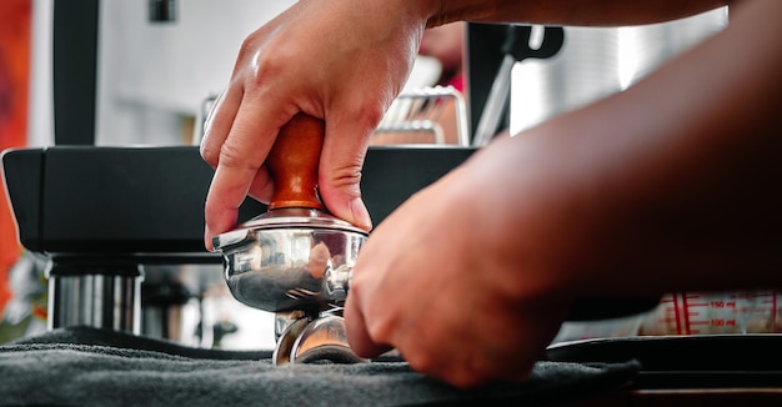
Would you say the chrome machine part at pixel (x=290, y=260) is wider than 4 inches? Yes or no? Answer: No
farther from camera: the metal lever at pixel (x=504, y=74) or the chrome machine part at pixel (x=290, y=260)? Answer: The metal lever
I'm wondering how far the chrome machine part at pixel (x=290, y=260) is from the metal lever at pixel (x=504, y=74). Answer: 44.3 centimetres
